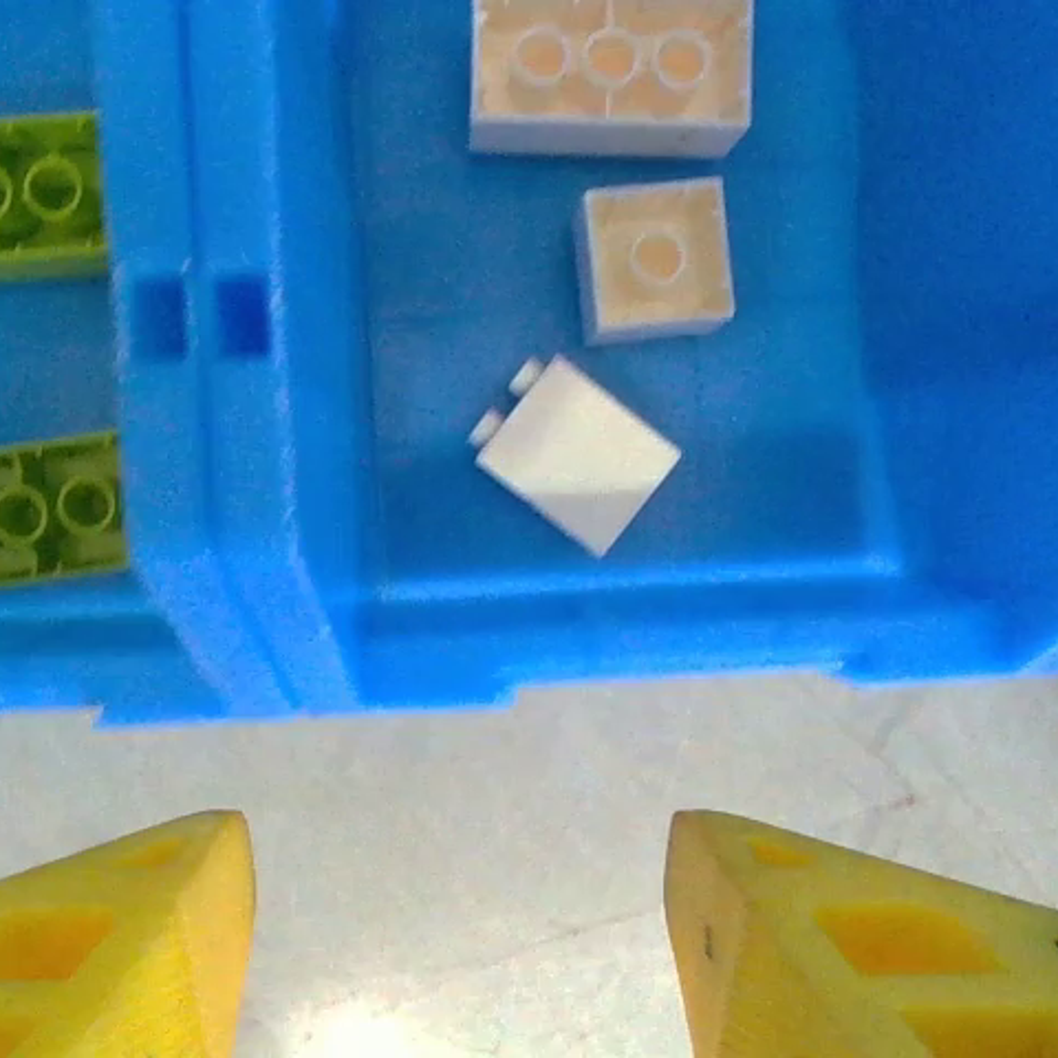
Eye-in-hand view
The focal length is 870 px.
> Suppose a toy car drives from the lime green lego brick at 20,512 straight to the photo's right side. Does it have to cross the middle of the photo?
yes
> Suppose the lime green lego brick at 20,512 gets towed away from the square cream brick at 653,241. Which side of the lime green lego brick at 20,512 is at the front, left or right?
left
